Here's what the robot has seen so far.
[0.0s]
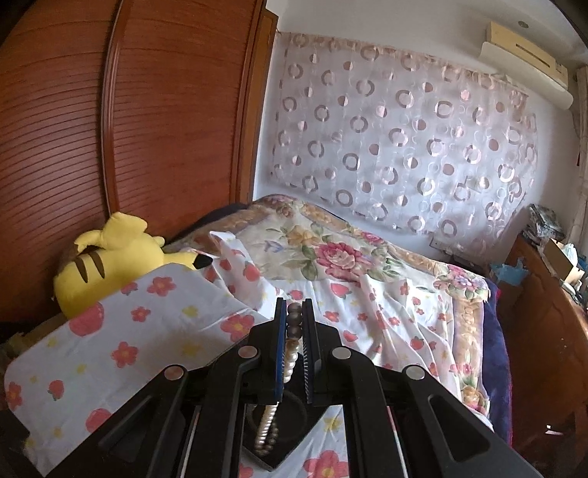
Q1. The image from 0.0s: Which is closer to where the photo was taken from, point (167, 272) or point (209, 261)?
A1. I'd say point (167, 272).

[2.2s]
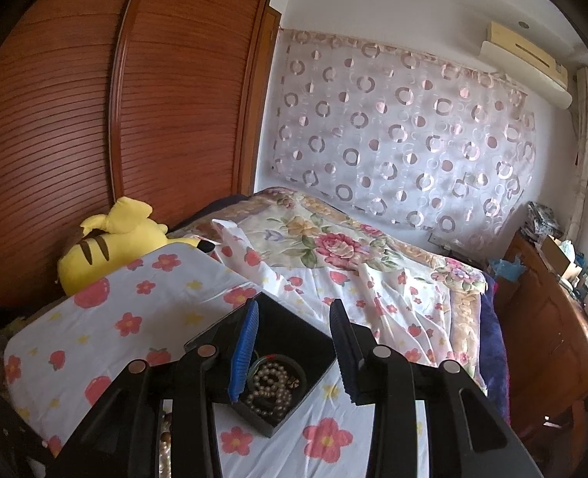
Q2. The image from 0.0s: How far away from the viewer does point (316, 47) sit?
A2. 1525mm.

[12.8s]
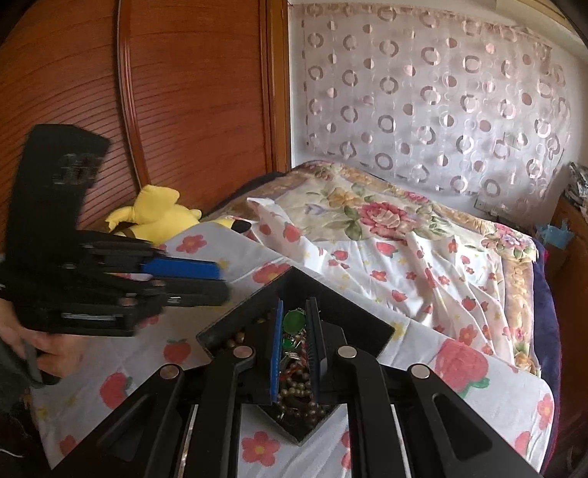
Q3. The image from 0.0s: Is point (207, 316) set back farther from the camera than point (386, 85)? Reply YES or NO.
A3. NO

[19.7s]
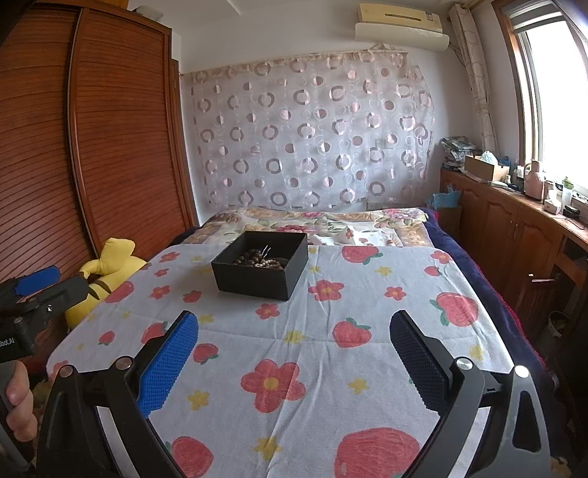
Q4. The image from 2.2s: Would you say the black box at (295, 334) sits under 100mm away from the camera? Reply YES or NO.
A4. NO

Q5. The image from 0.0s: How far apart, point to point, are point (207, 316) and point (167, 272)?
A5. That's roughly 144mm.

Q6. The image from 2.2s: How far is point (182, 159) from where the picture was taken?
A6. Its depth is about 913mm.

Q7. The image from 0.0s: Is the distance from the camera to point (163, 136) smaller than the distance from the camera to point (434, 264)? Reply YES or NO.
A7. YES

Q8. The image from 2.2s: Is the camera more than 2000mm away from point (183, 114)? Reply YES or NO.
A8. NO

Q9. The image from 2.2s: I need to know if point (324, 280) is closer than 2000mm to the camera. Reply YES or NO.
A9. YES

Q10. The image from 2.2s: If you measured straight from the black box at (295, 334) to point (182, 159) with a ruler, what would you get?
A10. About 928mm, straight-line.

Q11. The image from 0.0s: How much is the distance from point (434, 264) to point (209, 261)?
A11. Around 1071mm, point to point.

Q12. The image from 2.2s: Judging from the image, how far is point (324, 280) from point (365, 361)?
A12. Roughly 787mm.

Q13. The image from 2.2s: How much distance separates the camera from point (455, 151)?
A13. About 1420mm.

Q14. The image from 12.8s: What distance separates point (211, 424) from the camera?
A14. The depth is 43mm.

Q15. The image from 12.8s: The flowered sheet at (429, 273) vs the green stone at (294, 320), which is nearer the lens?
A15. That's the green stone.

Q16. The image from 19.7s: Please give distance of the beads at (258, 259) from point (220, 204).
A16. Best guess: 2112mm.

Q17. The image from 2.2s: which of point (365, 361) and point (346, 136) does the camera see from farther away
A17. Point (346, 136) is further away.

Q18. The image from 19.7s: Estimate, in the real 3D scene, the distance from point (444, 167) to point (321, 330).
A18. ~2226mm

